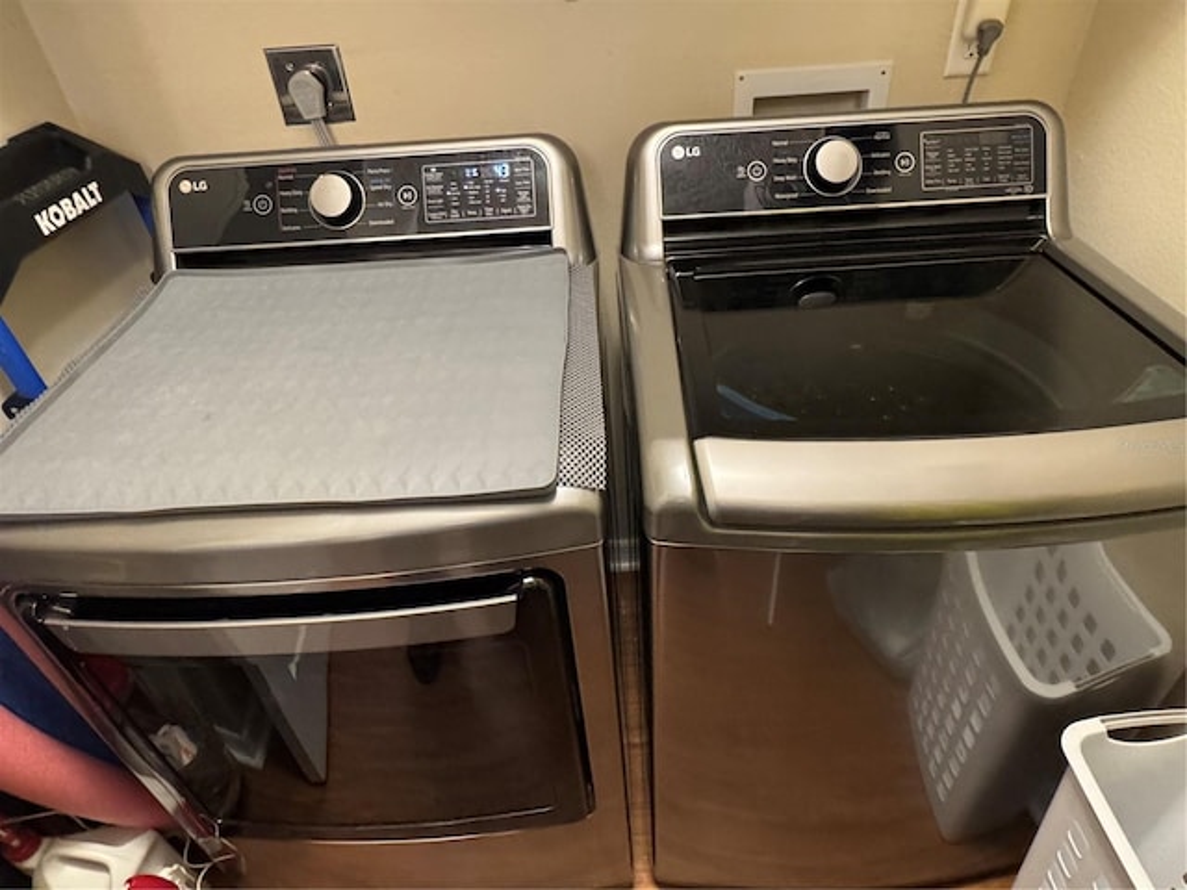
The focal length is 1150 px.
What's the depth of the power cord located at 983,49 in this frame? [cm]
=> 178.5cm
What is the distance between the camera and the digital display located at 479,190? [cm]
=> 169.1cm
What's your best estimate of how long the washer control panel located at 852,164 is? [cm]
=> 54.9cm
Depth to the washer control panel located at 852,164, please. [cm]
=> 164.1cm
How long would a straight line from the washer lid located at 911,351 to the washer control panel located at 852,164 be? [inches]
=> 13.5in
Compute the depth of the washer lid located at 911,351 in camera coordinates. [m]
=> 1.448m
